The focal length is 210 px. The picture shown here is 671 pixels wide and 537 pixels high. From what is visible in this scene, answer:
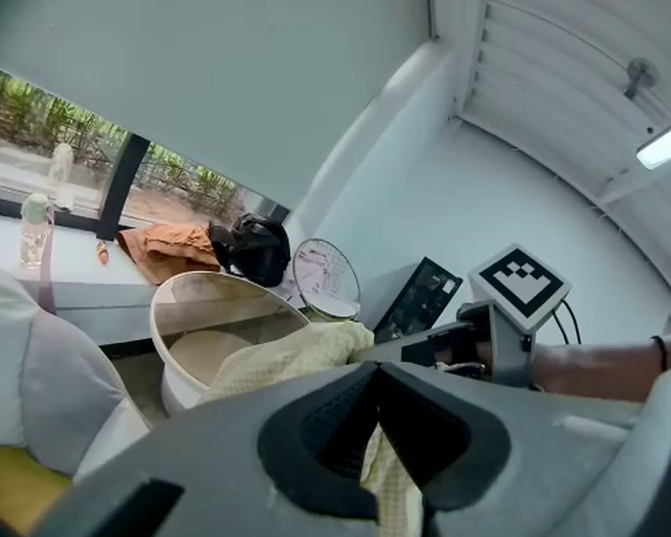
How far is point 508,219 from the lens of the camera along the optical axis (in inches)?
66.48

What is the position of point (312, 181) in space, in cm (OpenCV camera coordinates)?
(-16.1, -56.9, 130.9)

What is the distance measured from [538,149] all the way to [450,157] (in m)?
1.078

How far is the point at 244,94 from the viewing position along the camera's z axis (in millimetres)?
654

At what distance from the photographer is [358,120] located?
4.015ft

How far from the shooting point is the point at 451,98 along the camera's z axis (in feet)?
5.154

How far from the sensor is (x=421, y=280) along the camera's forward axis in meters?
1.642

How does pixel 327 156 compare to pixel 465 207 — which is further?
pixel 465 207

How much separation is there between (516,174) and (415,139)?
4.243 ft

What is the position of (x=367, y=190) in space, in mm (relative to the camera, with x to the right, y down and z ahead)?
(236, -600, 1516)

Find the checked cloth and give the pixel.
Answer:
[286,353]

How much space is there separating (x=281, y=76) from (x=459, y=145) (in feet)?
7.007

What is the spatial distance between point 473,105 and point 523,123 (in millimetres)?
628

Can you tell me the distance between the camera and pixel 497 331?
0.111m

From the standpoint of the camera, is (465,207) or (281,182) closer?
(281,182)

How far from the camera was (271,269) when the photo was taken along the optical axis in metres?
1.091

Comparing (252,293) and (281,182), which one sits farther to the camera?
(281,182)

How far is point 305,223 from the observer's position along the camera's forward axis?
4.354ft
